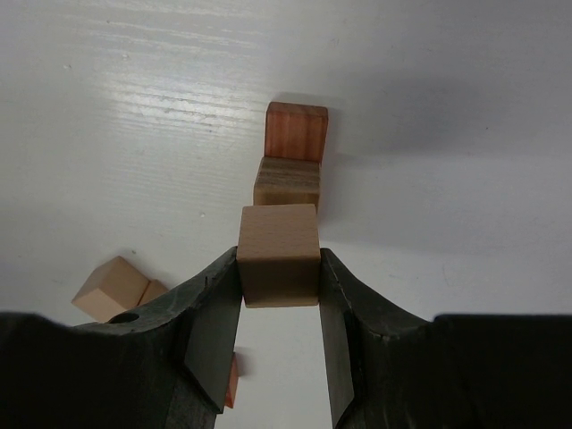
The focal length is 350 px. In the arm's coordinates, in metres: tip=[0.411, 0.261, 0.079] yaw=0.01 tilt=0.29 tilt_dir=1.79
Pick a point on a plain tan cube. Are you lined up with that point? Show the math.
Plain tan cube: pixel (279, 241)
Going straight down, the gripper lands at: (280, 256)
Gap right in the image ≈ 0.000 m
Gap up in the image ≈ 0.014 m
Image right, in the arm's axes = (cos(yaw), sin(yaw)) = (cos(0.01), sin(0.01)) = (1.000, 0.010)
Image up, in the arm's axes = (-sin(yaw), cos(yaw)) = (-0.010, 1.000)
Move = gap right · image right + gap up · image up = 0.000 · (1.000, 0.010) + 0.014 · (-0.010, 1.000) = (0.000, 0.014) m
Target = tip + move = (0.411, 0.261) + (0.000, 0.014) = (0.411, 0.275) m
Length of the move = √(0.000² + 0.014²) = 0.014 m
Lined up (within 0.02 m)? 0.014 < 0.02, so yes
